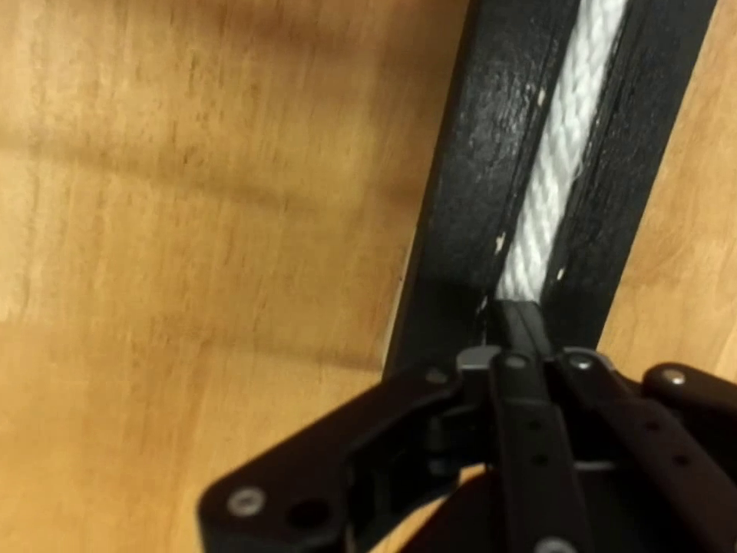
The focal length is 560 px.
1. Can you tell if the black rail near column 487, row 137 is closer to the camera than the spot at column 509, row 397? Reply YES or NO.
NO
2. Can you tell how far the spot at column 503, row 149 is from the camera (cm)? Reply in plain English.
Looking through the camera, the spot at column 503, row 149 is about 15.8 cm away.
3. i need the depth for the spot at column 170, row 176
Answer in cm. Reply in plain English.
The depth of the spot at column 170, row 176 is 20.8 cm.
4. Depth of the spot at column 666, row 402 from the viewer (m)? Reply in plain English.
The spot at column 666, row 402 sits 0.110 m from the camera.
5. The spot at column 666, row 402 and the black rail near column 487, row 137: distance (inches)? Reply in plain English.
Between the spot at column 666, row 402 and the black rail near column 487, row 137, the distance is 3.3 in.
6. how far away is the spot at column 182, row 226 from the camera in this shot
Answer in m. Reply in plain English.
From the viewpoint of this photo, the spot at column 182, row 226 is 0.214 m away.
